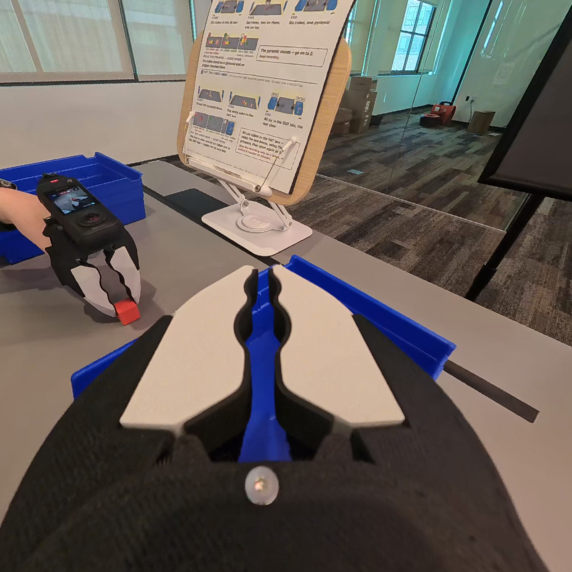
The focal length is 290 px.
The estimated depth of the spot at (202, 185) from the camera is 32 inches.
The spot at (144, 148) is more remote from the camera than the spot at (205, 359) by 113 inches.
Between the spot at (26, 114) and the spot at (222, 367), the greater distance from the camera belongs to the spot at (26, 114).
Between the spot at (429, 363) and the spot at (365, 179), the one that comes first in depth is the spot at (429, 363).
